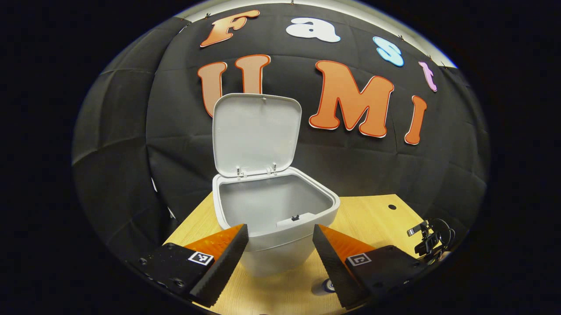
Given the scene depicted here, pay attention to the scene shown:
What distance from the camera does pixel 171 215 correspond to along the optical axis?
68.5 centimetres

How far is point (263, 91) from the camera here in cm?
45.9

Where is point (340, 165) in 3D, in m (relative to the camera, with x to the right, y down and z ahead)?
(0.281, 0.026, 0.613)

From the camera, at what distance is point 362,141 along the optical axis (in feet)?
1.77

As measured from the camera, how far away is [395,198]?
0.67 m

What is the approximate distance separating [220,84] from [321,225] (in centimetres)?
61.6

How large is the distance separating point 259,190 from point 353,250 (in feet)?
1.09

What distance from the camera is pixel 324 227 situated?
13.4 centimetres

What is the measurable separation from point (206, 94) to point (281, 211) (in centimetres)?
62.5

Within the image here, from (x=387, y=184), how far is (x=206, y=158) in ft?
3.40

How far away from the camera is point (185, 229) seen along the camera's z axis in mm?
411

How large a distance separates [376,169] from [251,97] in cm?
69.6

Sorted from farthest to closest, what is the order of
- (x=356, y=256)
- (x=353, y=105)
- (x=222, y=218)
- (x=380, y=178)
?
(x=380, y=178) > (x=353, y=105) > (x=222, y=218) > (x=356, y=256)

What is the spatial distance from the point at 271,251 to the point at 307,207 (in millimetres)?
193

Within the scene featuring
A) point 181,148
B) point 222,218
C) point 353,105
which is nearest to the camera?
point 222,218

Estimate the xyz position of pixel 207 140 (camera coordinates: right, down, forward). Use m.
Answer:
(-0.343, -0.109, 0.590)

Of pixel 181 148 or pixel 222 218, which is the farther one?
pixel 181 148

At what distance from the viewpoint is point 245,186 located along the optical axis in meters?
0.36

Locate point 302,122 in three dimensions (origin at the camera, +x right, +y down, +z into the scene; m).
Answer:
(0.085, -0.166, 0.518)

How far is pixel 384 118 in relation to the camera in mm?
462

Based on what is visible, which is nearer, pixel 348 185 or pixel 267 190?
pixel 267 190

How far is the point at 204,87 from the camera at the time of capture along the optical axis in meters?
0.46

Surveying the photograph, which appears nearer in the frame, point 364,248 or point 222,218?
point 364,248
